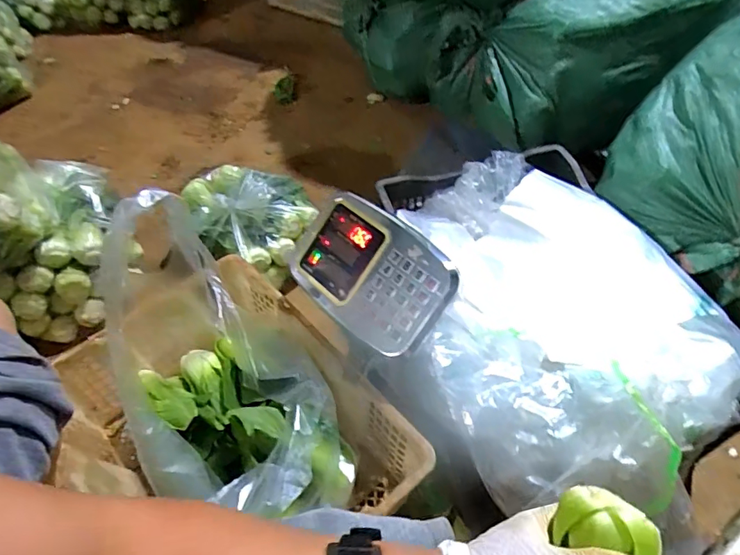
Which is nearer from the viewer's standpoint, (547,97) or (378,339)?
(378,339)

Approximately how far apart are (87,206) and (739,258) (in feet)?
3.917

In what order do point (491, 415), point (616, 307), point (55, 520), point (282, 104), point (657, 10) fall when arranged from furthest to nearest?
1. point (282, 104)
2. point (657, 10)
3. point (616, 307)
4. point (491, 415)
5. point (55, 520)

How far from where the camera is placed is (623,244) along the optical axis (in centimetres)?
79.9

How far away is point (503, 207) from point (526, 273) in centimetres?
14.1

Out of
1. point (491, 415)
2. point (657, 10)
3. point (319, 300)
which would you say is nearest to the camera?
point (491, 415)

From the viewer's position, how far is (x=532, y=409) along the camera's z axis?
60.5cm

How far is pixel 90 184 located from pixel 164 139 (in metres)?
0.504

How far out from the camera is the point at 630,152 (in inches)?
34.97

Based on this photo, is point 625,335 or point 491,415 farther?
point 625,335

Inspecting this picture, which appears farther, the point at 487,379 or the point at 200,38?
the point at 200,38

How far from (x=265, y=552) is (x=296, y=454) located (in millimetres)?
232

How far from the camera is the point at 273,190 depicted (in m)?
1.052

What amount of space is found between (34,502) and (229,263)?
0.569 metres

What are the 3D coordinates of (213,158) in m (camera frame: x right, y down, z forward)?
(-0.459, -0.348, 1.457)

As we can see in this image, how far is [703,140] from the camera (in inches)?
32.70

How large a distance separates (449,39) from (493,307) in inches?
25.73

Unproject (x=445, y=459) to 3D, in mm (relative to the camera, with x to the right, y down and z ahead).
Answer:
(128, 308, 842)

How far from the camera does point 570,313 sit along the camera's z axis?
2.610ft

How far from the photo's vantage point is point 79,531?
272 millimetres

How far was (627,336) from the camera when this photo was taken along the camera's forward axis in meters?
0.749

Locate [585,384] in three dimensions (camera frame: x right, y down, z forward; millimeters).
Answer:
(271, 134, 623)

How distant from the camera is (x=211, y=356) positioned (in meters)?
0.824
